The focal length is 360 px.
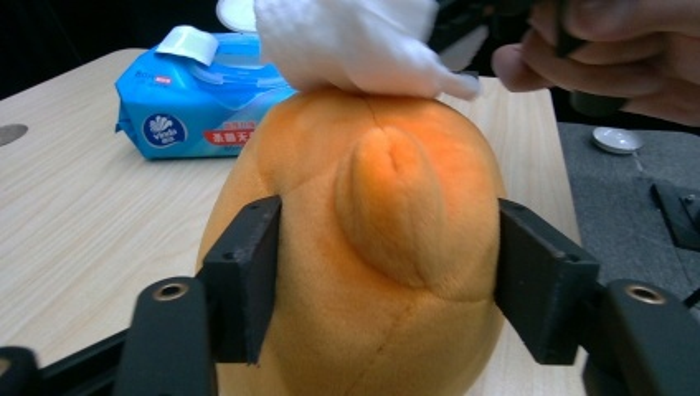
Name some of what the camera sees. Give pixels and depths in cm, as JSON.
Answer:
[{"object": "orange plush toy", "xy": [372, 248], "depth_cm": 7.7}]

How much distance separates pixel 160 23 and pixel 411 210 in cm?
141.2

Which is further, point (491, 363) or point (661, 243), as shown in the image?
point (661, 243)

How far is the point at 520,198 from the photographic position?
0.250m

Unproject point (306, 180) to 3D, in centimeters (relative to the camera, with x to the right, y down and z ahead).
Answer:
(-1.0, -0.4, 8.8)

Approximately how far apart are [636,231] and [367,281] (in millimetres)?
1305

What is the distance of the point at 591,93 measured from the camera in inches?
6.11

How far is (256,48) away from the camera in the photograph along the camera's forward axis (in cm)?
31.8

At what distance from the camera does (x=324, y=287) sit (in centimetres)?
7.9

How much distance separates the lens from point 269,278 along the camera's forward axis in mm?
80

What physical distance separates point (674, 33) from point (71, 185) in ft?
1.226

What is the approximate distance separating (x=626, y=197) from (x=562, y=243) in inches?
55.34

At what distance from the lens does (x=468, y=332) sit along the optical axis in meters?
0.081

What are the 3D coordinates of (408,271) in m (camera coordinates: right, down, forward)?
(0.013, 0.016, 0.076)

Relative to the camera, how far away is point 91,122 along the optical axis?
0.362 meters

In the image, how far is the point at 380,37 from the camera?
0.308ft

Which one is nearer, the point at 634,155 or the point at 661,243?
the point at 661,243

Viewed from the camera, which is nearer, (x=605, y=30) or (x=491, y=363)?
(x=605, y=30)
